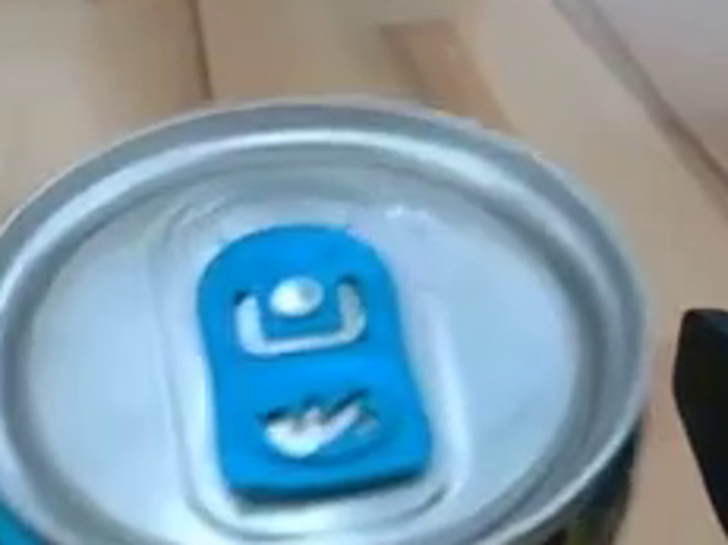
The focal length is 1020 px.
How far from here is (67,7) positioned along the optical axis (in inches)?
15.65

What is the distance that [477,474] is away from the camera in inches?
2.93

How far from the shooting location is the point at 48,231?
87 mm

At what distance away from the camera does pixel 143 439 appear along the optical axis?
0.249 ft

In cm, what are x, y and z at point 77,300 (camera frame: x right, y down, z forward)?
(-2.4, 0.2, 8.4)

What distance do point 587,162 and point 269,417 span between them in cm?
25.4

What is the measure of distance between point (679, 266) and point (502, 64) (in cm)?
11.1

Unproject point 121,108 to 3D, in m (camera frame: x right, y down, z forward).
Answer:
(-0.084, -0.056, 0.340)

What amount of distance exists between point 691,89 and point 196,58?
0.172 m

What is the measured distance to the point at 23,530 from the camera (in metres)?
0.071

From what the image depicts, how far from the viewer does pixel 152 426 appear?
7.6 cm

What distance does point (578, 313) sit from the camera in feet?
0.278

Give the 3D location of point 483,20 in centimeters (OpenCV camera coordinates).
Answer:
(4.4, -9.5, 38.3)

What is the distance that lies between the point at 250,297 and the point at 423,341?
1.4 cm

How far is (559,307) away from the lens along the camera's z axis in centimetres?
8.5

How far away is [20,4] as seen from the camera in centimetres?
40.1

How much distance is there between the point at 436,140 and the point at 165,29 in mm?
311
